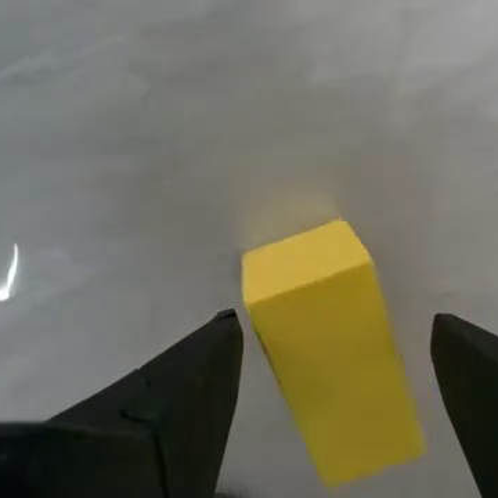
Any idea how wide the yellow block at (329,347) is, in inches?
The yellow block at (329,347): about 1.1 in.
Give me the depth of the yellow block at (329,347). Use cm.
Roughly 9.9 cm from the viewpoint.
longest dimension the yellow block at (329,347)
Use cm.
I'd say 6.3 cm.
